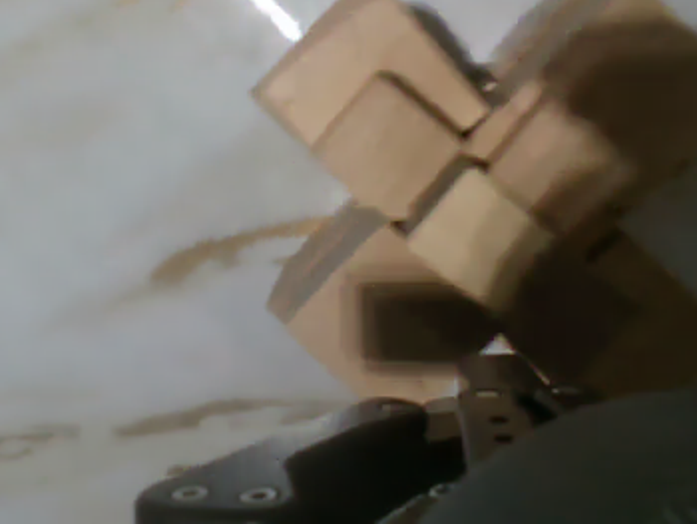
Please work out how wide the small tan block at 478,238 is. 3.1 cm
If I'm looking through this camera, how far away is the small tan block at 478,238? 24.5 cm
